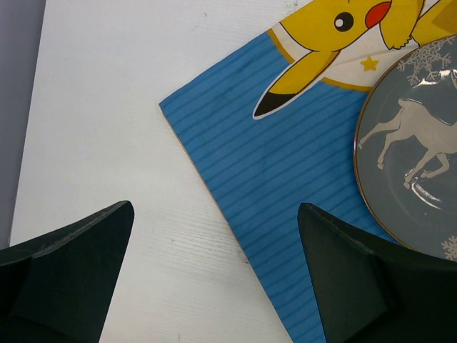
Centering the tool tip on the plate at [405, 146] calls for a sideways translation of seven inches right.
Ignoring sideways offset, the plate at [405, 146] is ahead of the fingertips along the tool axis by four inches.
